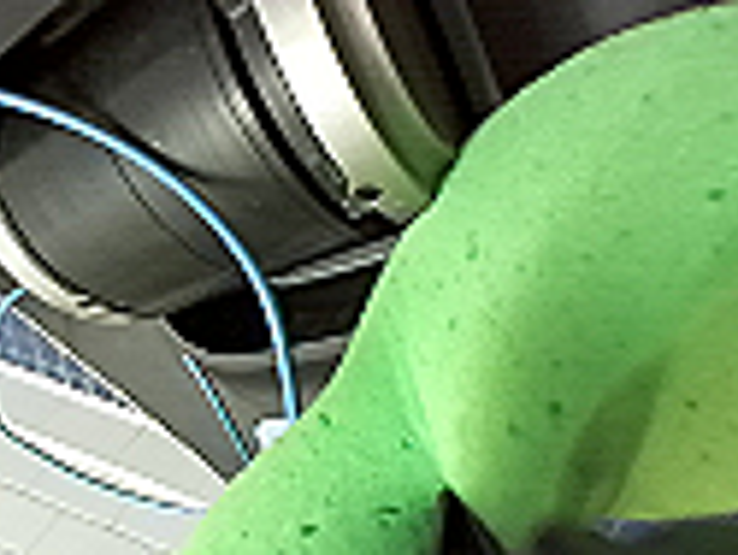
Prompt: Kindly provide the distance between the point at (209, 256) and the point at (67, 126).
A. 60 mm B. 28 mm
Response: A.

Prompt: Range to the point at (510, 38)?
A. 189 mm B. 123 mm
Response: A.

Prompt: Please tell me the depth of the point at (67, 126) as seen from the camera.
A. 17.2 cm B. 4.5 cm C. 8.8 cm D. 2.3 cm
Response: A.

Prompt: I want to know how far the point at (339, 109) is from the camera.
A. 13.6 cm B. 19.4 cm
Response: A.

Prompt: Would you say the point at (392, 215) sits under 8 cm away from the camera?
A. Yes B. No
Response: B.

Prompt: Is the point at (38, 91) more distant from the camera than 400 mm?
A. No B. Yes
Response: A.

